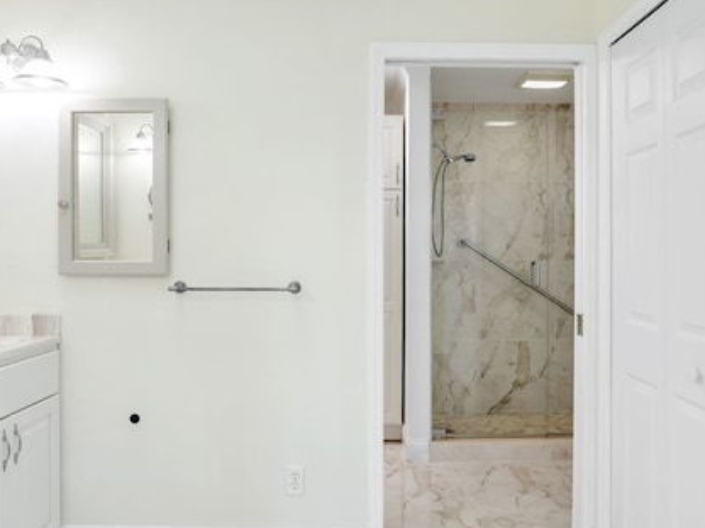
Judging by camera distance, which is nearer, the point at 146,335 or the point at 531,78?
the point at 146,335

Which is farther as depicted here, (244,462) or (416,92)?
(416,92)

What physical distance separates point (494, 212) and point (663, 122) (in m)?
2.50

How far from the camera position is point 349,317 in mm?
2516

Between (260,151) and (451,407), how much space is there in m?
2.76

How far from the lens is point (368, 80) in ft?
8.19

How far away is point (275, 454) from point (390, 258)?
5.83ft

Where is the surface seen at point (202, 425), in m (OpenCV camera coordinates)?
(-0.60, 0.65, 2.48)

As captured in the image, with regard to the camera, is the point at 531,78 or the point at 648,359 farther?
the point at 531,78

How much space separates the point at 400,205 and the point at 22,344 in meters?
2.44

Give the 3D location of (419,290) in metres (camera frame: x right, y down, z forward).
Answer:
(0.38, 0.15, 3.74)

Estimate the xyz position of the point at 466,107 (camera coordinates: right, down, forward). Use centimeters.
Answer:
(81, -113, 455)

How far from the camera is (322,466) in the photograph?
253 centimetres

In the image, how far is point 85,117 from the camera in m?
2.41

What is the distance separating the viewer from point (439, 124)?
4.53 meters

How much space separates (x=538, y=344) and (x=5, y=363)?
359 centimetres

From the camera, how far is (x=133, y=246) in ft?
7.96

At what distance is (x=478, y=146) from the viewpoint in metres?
4.56

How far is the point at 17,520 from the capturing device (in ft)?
6.91

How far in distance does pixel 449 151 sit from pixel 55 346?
3.07 meters

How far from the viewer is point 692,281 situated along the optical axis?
190 centimetres
